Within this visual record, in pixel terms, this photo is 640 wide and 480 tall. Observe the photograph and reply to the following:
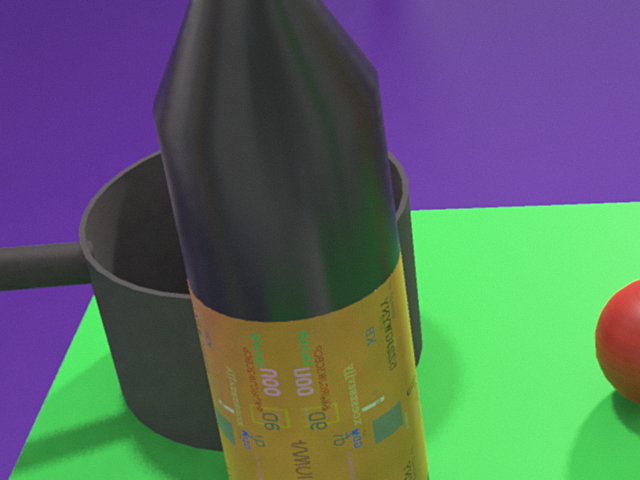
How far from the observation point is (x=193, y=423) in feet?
2.667

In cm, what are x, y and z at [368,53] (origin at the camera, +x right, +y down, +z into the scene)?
(8.1, -31.1, 272.0)

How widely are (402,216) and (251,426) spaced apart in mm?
178

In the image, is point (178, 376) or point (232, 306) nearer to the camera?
point (232, 306)

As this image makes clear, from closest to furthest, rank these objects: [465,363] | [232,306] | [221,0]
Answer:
[221,0]
[232,306]
[465,363]

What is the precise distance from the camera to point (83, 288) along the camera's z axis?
7.267 ft

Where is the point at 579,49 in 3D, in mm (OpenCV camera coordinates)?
(418, -307, 2627)

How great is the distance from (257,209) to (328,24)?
73 mm

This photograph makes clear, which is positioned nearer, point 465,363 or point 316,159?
point 316,159

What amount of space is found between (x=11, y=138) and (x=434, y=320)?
1839mm

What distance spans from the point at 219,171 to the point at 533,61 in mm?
2064

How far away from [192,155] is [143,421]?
27.4cm

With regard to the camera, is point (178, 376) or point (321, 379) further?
point (178, 376)

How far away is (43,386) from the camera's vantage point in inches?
80.04

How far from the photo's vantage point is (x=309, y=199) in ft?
1.985

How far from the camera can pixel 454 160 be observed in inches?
93.55

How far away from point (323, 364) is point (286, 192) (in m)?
0.080

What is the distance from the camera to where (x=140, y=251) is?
901 millimetres

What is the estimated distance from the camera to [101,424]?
33.46 inches

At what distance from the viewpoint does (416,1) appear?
9.424 ft

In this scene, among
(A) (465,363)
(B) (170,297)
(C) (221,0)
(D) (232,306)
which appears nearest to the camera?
(C) (221,0)

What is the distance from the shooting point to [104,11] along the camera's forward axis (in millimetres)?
3023

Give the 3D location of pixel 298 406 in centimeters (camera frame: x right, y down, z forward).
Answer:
(-0.9, 6.7, 65.3)
